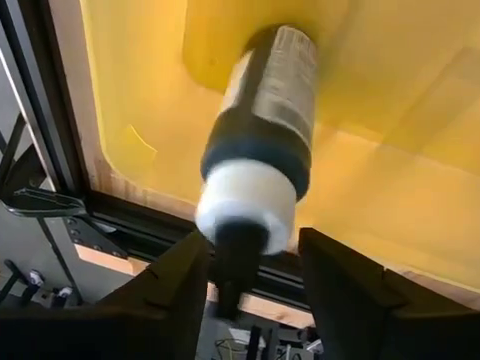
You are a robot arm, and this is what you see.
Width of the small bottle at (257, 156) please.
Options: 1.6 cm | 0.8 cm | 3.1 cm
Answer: 3.1 cm
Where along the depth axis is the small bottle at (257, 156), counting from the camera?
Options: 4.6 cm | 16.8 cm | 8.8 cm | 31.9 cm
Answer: 8.8 cm
